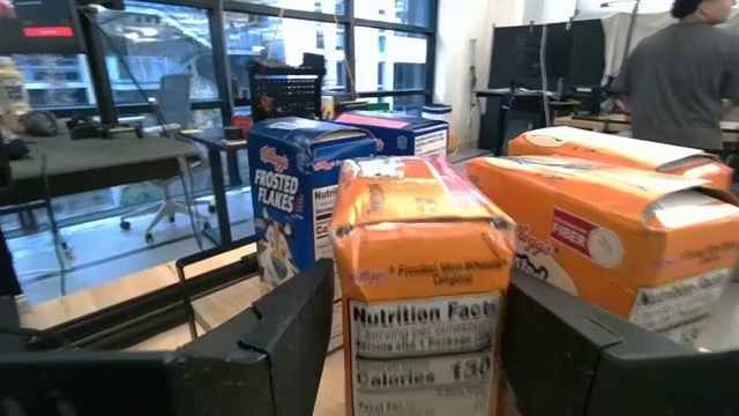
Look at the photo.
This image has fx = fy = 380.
- How far apart are the jaw tips and the blue box at (301, 148) (mm)?
- ~91 millimetres
- vertical offset of the orange box at (422, 235) from the tool axis in the tool frame (mm)?
- 25 millimetres up
